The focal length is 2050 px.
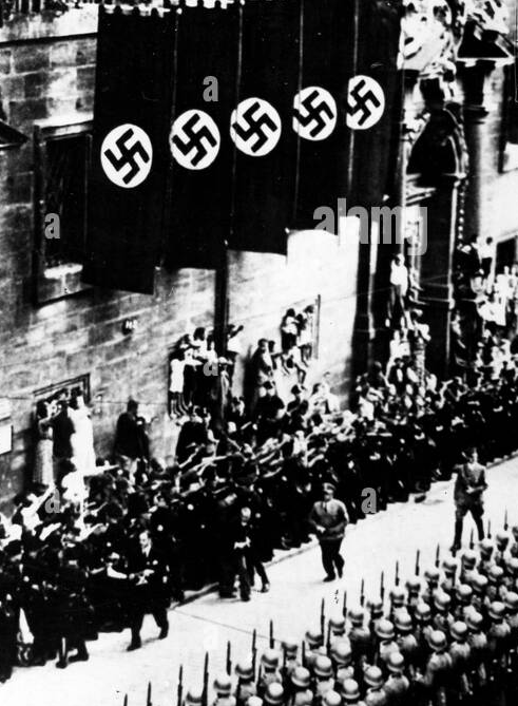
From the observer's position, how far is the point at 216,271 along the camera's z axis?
66.9ft

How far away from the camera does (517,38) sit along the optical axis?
21.9 meters

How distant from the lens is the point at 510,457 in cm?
2296

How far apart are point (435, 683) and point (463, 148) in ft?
20.8

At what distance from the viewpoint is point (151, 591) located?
64.1 ft

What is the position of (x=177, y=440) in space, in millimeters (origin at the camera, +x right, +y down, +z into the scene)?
(-806, 869, 20496)

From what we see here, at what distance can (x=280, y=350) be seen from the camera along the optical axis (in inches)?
842

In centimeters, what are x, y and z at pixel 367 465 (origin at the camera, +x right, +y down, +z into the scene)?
(116, 120, 2186)

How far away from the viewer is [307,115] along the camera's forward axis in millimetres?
20258

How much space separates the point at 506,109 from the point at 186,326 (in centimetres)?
461

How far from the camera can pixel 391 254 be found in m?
22.1

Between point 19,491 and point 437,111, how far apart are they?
6.39 meters

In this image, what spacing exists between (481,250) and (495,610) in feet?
16.9

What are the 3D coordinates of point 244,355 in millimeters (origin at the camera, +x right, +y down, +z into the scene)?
(-150, 21, 20992)

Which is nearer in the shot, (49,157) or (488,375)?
(49,157)

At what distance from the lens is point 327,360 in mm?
22042

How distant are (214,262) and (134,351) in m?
1.20

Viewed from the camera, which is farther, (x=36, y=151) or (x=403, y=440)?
(x=403, y=440)

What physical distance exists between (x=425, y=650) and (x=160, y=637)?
257 centimetres

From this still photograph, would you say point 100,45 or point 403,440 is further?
point 403,440

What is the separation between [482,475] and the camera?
859 inches
